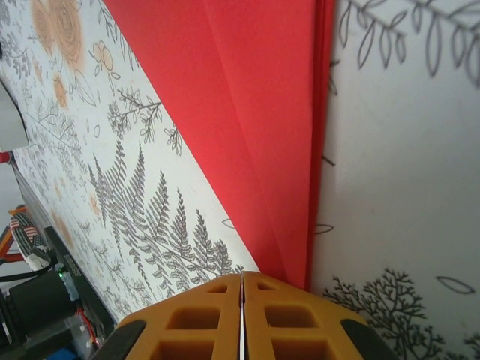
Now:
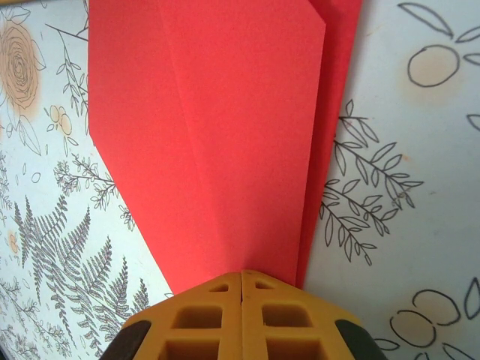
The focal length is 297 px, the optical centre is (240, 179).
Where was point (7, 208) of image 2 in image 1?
[84, 172]
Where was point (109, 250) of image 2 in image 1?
[164, 186]
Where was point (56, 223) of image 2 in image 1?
[119, 173]
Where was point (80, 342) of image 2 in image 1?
[158, 293]
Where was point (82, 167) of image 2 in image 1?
[128, 100]
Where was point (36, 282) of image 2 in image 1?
[116, 240]
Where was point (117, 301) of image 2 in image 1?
[180, 243]
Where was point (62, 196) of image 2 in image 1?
[118, 142]
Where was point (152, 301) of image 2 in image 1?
[211, 235]
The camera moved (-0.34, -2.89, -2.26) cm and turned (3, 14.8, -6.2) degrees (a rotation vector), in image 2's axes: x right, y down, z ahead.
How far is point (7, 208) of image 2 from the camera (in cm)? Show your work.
In image 1: (84, 172)
Lens distortion: small
Corrected for the turn = (84, 172) rotated by (-3, -14.8, 6.2) degrees = (-30, 163)
Disparity in y = 163 - 208 = -45 px
Pixels from centre = 163 - 179 = -16 px
Depth = (focal length * move down - pixels from centre * move ahead) / disparity = (297 * (-2.89) - (-16) * (-2.26)) / (-45) = (-858.33 - 36.16) / (-45) = -894.49 / (-45) = 19.9 cm
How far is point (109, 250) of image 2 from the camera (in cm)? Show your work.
In image 1: (164, 186)
Lens distortion: small
Corrected for the turn = (164, 186) rotated by (-3, -14.8, 6.2) degrees = (73, 190)
Disparity in y = 190 - 250 = -60 px
Pixels from centre = 190 - 179 = 11 px
Depth = (focal length * move down - pixels from centre * move ahead) / disparity = (297 * (-2.89) - 11 * (-2.26)) / (-60) = (-858.33 - (-24.86)) / (-60) = -833.47 / (-60) = 13.9 cm
